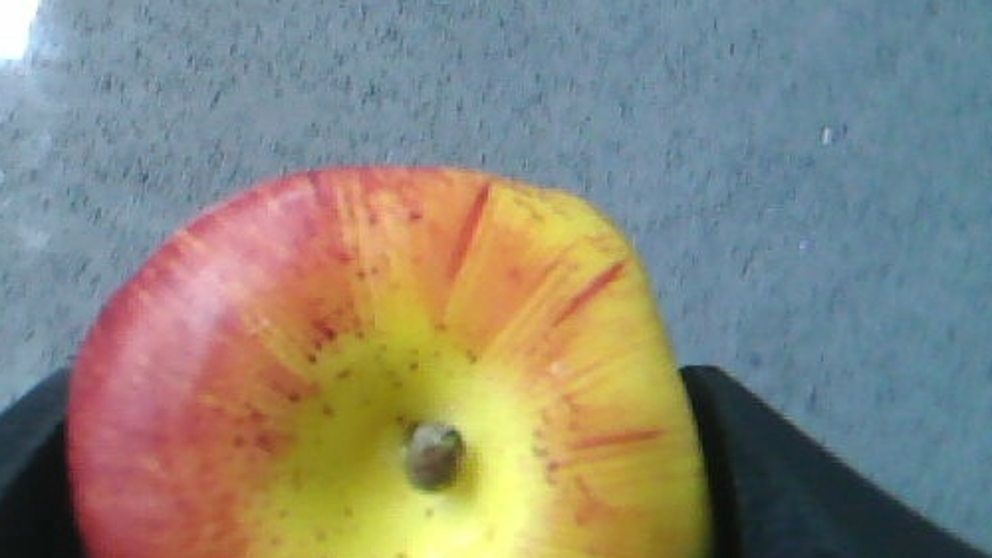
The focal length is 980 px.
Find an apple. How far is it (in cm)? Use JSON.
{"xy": [383, 441], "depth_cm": 9.3}
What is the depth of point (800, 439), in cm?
9.6
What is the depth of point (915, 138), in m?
0.406
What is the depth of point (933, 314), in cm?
36.1
